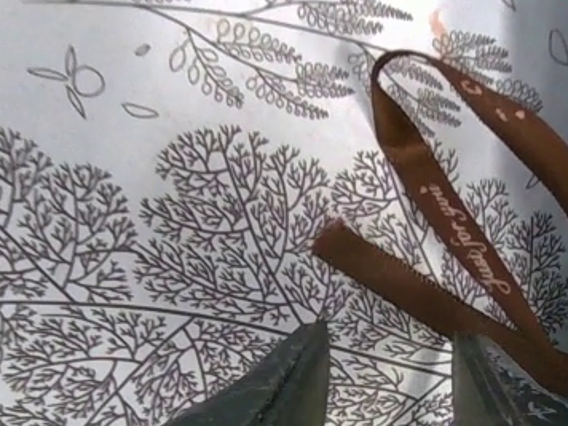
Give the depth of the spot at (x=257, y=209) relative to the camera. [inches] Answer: 5.9 inches
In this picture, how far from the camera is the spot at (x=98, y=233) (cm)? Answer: 14.5 centimetres
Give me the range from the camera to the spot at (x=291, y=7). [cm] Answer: 14.9 centimetres
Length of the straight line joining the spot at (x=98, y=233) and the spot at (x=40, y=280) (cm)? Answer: 1.4 centimetres
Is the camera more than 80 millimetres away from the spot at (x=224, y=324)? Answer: yes
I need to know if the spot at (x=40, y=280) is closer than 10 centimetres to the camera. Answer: no
